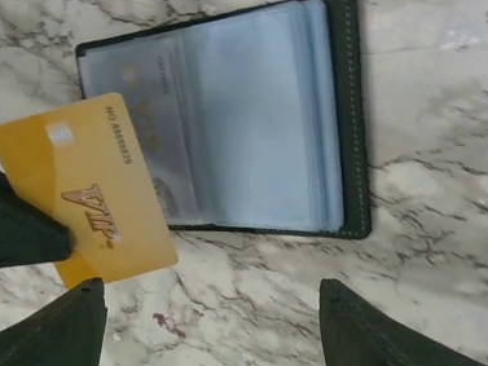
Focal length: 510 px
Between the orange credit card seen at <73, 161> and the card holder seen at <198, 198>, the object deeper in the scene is the card holder.
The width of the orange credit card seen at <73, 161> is 4.7 cm.
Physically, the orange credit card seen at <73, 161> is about 7.6 cm in length.
